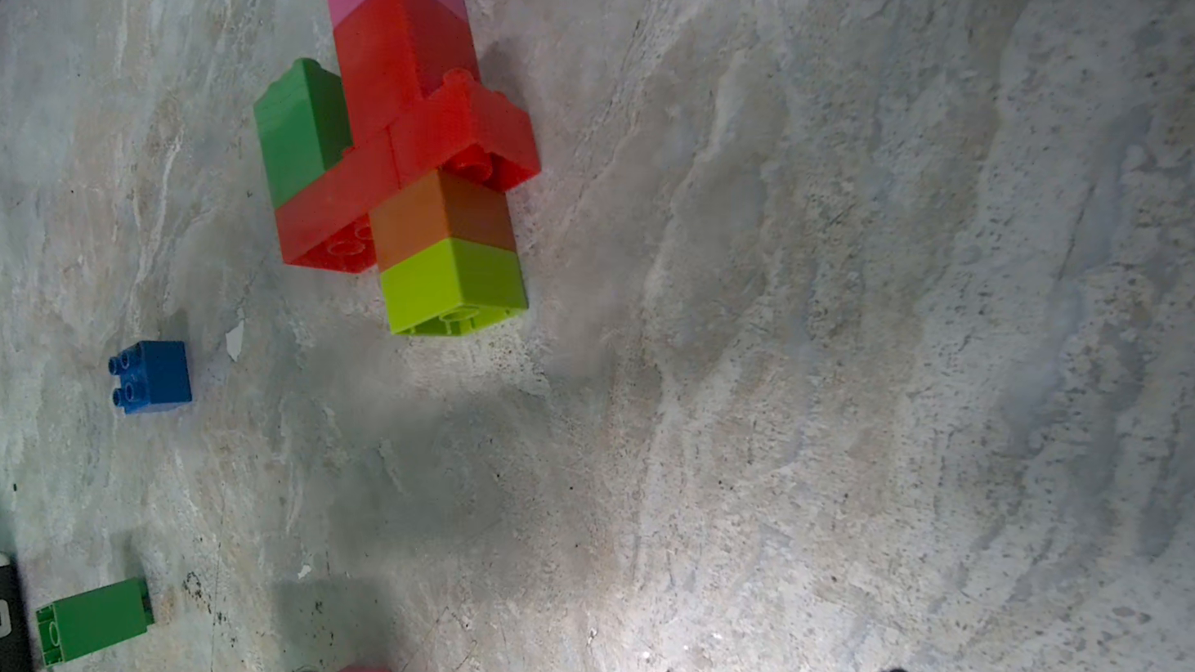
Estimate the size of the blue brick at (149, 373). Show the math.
Actual span ≈ 3.5 cm
Opposite edges: (145, 341), (154, 411)
Span in pixels = √((154 − 145)² + (411 − 341)²) = 71 px
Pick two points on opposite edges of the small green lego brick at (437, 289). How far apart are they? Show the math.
Actual span ≈ 4.4 cm
Opposite edges: (385, 301), (520, 272)
Span in pixels = √((520 − 385)² + (301 − 272)²) = 138 px
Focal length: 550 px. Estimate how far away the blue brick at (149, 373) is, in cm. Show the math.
Depth = focal length × actual span / span in pixels = 550 × 3.5 / 71 = 27.1 cm
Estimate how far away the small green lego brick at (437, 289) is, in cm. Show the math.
Depth = focal length × actual span / span in pixels = 550 × 4.4 / 138 = 17.5 cm
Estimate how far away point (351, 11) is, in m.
0.180
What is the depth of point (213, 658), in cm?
29.8
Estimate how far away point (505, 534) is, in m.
0.196
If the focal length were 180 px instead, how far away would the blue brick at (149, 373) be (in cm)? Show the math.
Depth = focal length × actual span / span in pixels = 180 × 3.5 / 71 = 8.9 cm
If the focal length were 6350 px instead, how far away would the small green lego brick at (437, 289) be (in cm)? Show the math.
Depth = focal length × actual span / span in pixels = 6350 × 4.4 / 138 = 202.5 cm
